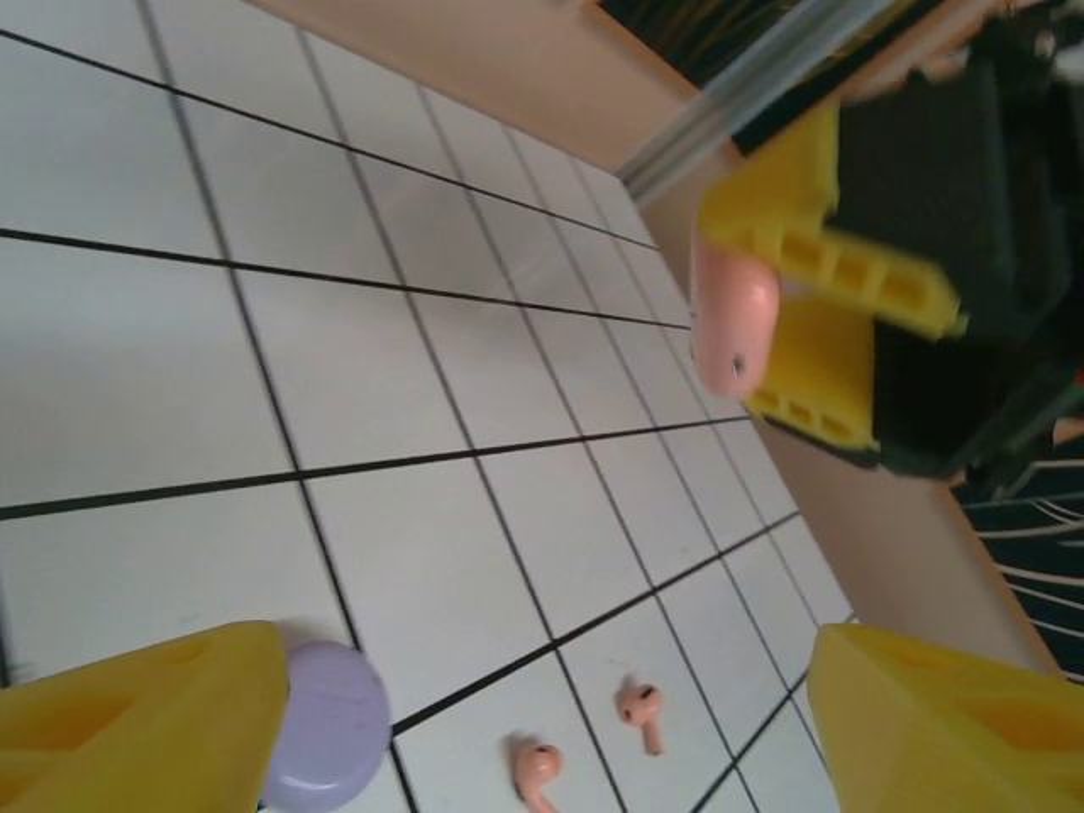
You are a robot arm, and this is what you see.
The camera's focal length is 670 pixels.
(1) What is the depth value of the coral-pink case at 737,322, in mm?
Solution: 176 mm.
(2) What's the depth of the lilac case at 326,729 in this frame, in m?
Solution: 0.199 m.
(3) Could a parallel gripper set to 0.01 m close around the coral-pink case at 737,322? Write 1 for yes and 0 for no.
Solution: 0
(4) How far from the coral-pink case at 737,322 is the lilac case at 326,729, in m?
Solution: 0.167 m.
